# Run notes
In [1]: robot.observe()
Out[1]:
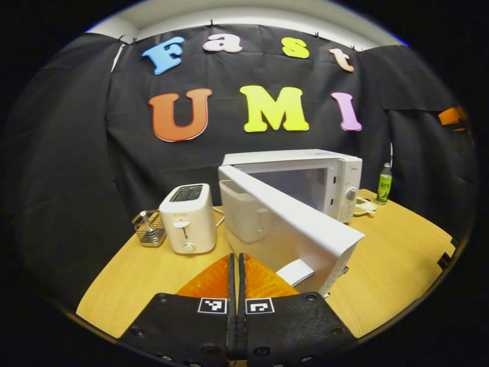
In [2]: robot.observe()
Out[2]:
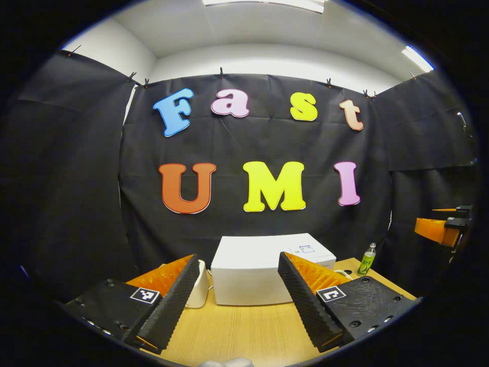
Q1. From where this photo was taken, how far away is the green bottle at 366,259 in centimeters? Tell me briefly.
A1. Roughly 48.9 cm from the viewpoint.

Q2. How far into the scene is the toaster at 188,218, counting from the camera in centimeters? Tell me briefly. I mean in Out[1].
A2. Close to 34.4 cm.

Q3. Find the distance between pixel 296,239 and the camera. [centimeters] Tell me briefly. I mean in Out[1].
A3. Close to 12.4 cm.

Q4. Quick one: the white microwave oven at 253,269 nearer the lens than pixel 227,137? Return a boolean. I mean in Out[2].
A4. True

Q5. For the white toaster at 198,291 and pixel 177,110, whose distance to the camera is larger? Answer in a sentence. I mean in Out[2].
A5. It would be pixel 177,110.

